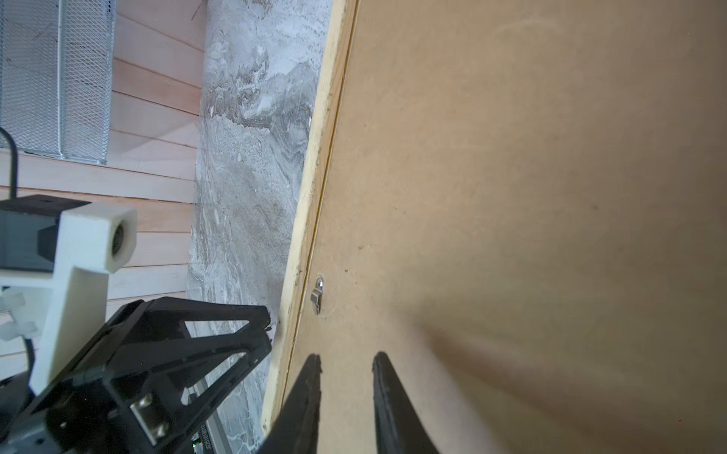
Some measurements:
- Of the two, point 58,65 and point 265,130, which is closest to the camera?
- Looks like point 265,130.
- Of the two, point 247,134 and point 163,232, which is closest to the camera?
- Looks like point 247,134.
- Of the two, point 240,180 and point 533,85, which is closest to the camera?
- Looks like point 533,85.
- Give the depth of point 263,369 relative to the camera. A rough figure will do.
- It's roughly 10 in from the lens.
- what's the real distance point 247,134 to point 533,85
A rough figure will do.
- It's about 11 in.
